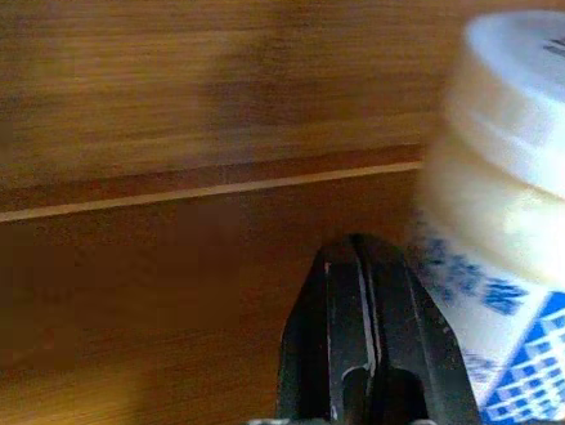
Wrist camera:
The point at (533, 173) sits 7 cm from the camera.
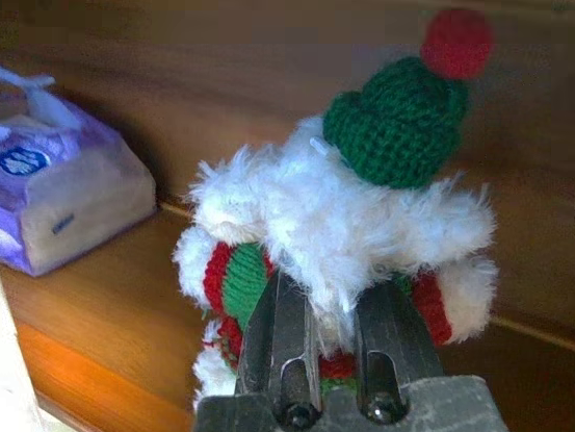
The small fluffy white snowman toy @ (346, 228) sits 9 cm from the camera.
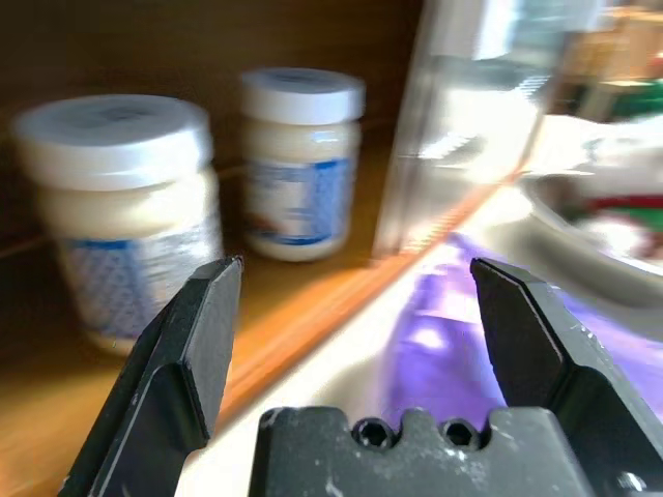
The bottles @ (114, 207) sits 14 cm from the camera.
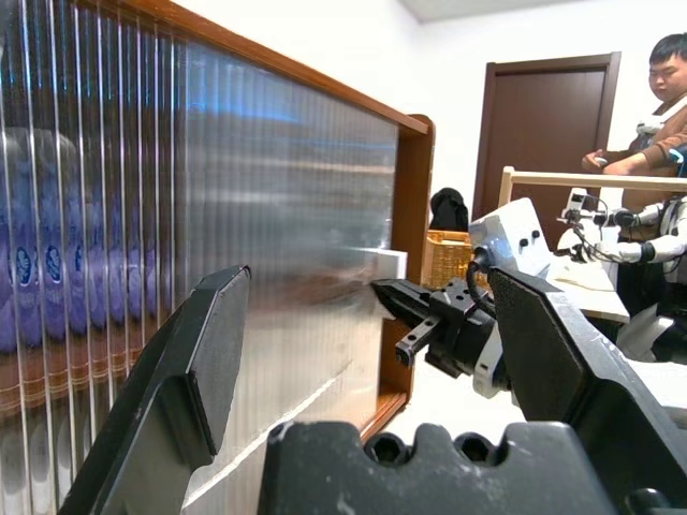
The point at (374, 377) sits 43 cm from the camera.
